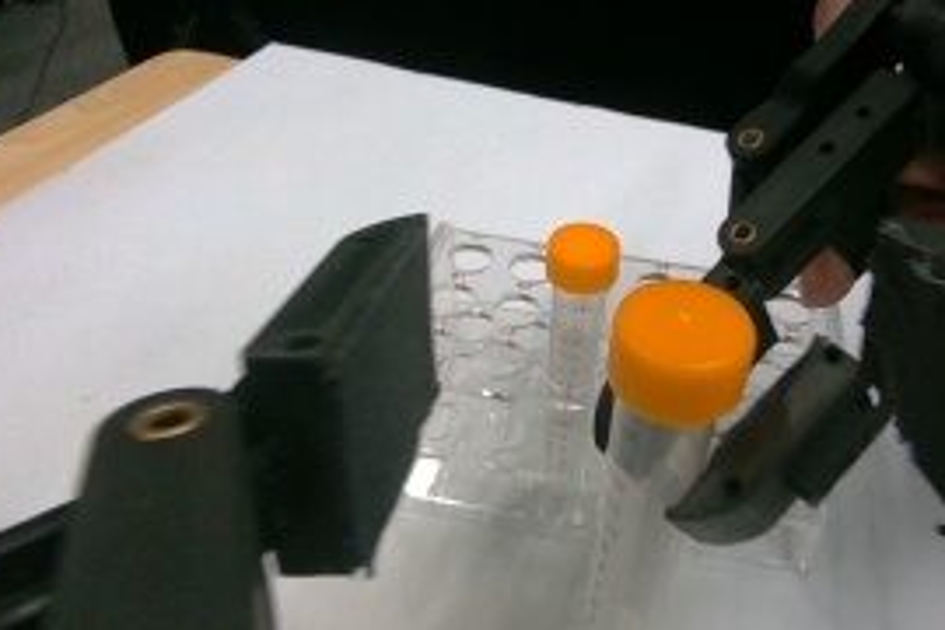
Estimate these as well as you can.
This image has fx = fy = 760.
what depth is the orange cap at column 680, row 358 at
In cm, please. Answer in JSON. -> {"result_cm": 10.7}
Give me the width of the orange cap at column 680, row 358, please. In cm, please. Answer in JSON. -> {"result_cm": 2.1}
